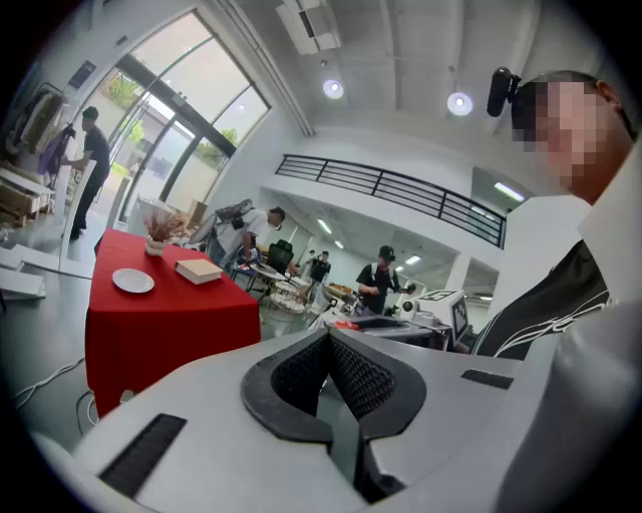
Between point <254, 277> and point <365, 211>, which is at greater depth?

point <365, 211>

Between point <411, 128> and point <242, 323>, which is at greater depth?

point <411, 128>

Estimate the distance that separates point <246, 151> and point <411, 128>.

approx. 4.45m

Give me the range from the camera to point <385, 164>.

approx. 3.26m

Need depth of point <246, 151> from the camera.

approx. 3.30m

What distance separates point <218, 180> from the camera?

approx. 3.12m

distance point <365, 211> and point <385, 164>

approx. 1.36m

Quick check: how far is point <242, 323> from point <218, 180>?

approx. 3.98m

